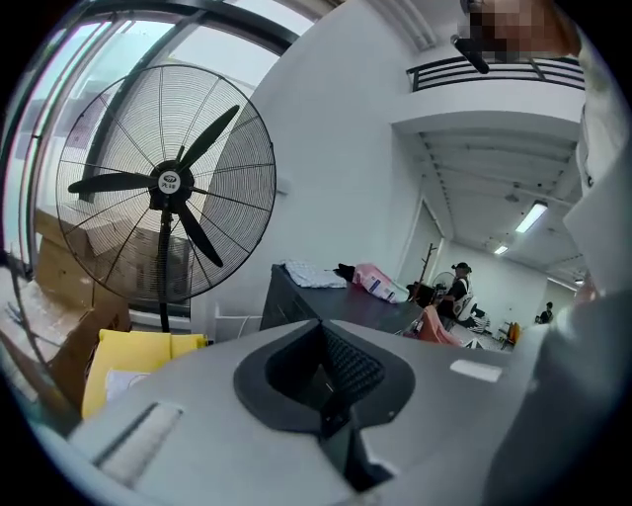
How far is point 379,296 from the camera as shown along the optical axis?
60.2 cm

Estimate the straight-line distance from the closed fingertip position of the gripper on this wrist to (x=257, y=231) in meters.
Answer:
0.555

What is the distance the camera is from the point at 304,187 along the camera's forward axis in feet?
2.896

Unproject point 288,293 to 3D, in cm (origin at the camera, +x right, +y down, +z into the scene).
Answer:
(-10.0, 14.5, 47.9)

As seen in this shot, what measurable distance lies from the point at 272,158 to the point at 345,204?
0.697 meters

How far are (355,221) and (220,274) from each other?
1.037 metres

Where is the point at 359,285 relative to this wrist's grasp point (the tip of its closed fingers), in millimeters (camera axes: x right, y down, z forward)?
(189, 117, 577)

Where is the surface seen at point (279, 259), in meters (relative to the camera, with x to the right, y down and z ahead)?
(-0.246, 0.063, 0.923)

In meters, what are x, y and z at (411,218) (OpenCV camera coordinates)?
(1.323, -0.438, 1.911)

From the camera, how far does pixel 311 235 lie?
101.2 cm

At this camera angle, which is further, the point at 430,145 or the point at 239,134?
the point at 430,145

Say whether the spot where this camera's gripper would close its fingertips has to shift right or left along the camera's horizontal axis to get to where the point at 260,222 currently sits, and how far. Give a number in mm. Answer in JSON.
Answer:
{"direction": "left", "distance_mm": 249}

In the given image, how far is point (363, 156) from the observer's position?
1074 millimetres

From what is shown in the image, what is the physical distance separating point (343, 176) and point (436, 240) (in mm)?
4339

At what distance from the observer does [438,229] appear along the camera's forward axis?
3.562m

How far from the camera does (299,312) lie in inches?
16.18

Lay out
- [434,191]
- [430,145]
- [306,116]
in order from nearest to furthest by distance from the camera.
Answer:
1. [306,116]
2. [430,145]
3. [434,191]

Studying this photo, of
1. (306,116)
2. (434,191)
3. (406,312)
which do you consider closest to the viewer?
(406,312)

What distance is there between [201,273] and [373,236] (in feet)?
4.604

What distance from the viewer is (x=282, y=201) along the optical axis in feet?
2.736

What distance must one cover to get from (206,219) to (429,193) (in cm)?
308.0

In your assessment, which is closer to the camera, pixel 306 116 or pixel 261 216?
pixel 261 216

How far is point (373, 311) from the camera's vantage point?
0.461 m

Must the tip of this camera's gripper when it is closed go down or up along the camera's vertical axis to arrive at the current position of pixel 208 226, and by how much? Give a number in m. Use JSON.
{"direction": "up", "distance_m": 0.140}

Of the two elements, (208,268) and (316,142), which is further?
(316,142)

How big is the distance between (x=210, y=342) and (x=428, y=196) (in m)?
3.466

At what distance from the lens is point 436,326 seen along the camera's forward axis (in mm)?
1547
